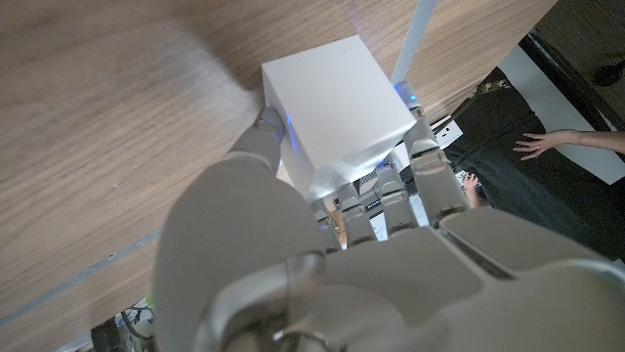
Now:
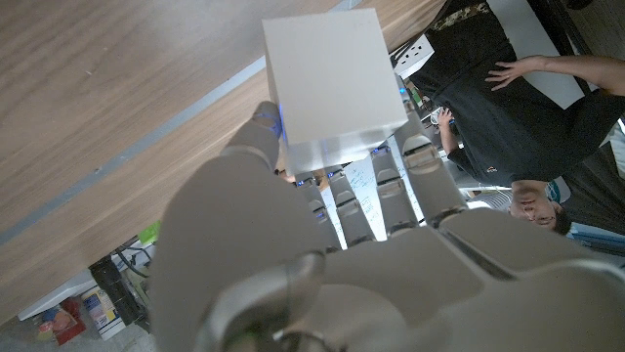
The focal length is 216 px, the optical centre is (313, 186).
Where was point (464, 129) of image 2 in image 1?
[493, 195]
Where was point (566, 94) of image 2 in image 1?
[610, 170]
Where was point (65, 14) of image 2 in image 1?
[99, 147]
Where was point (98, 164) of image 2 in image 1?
[112, 251]
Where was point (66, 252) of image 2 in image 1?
[68, 322]
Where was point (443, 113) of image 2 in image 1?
[469, 178]
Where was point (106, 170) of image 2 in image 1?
[121, 255]
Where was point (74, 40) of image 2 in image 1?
[105, 164]
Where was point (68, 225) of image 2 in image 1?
[74, 301]
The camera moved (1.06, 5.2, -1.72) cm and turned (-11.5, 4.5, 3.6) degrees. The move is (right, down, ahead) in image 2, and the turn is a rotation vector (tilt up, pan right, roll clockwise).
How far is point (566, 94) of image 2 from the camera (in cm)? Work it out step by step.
Same point in image 1: (610, 170)
Lens distortion: small, but non-square pixels can throw off triangulation
Depth ≈ 119.5 cm
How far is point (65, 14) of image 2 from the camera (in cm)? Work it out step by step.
Same point in image 1: (99, 147)
Lens distortion: small, but non-square pixels can throw off triangulation
Depth ≈ 11.7 cm
